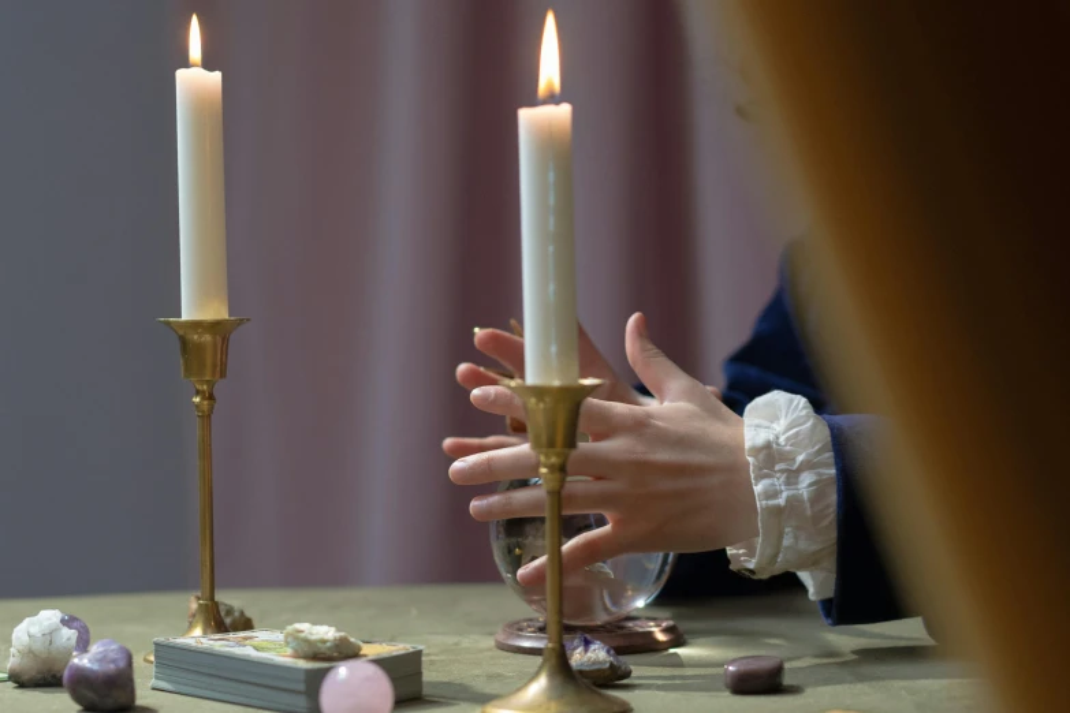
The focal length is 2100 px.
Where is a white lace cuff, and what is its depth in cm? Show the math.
Location: (791, 495)
Opposite edges: (780, 391), (811, 598)
Size in the image = sqrt((811 - 780)^2 + (598 - 391)^2) = 209 px
Real size ≈ 11.6 cm
Distance = focal length * real size / size in the image = 2100 * 11.6 / 209 = 116.6 cm
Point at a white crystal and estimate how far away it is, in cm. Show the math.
Location: (41, 649)
Opposite edges: (23, 684), (59, 611)
Size in the image = sqrt((59 - 23)^2 + (684 - 611)^2) = 81 px
Real size ≈ 4.1 cm
Distance = focal length * real size / size in the image = 2100 * 4.1 / 81 = 106.3 cm
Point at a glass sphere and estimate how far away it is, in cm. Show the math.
Location: (584, 585)
Opposite edges: (491, 536), (653, 597)
Size in the image = sqrt((653 - 491)^2 + (597 - 536)^2) = 173 px
Real size ≈ 9.6 cm
Distance = focal length * real size / size in the image = 2100 * 9.6 / 173 = 116.5 cm
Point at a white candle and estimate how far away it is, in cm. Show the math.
Location: (550, 227)
Opposite edges: (547, 14), (550, 383)
Size in the image = sqrt((550 - 547)^2 + (383 - 14)^2) = 369 px
Real size ≈ 16.6 cm
Distance = focal length * real size / size in the image = 2100 * 16.6 / 369 = 94.5 cm
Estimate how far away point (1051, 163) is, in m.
0.689
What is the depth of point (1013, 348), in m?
0.722
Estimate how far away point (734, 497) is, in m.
1.183
